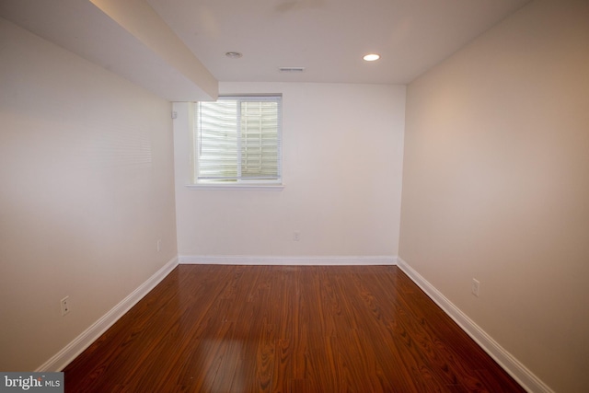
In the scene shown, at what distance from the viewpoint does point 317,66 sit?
2582 millimetres

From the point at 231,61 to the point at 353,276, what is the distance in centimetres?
274

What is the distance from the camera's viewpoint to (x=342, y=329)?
203 centimetres

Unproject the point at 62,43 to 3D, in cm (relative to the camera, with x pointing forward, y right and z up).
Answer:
(155, -145, 95)

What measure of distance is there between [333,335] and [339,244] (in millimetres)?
1496

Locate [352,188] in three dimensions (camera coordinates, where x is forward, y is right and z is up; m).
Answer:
(3.26, 0.75, 0.11)

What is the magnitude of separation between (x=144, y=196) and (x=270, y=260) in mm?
1687

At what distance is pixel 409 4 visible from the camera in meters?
1.58

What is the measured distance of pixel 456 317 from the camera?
213 centimetres

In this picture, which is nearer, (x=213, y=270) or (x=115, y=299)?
(x=115, y=299)

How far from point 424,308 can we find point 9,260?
3016mm

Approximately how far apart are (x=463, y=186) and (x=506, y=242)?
0.58 metres

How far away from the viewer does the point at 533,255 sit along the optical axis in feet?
4.88

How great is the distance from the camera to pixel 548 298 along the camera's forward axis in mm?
1394

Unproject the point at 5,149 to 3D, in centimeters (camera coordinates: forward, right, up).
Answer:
(131, -152, 25)

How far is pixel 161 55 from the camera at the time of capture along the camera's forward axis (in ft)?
5.82

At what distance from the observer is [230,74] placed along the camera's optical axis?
283 cm

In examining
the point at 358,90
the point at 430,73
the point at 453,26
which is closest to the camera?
the point at 453,26

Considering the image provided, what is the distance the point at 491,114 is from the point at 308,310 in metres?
2.15

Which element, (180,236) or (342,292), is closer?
(342,292)

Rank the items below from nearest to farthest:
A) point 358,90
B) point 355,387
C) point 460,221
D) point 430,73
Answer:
point 355,387 → point 460,221 → point 430,73 → point 358,90

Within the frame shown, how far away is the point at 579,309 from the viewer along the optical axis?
1.25 m

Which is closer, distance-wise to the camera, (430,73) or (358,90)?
(430,73)
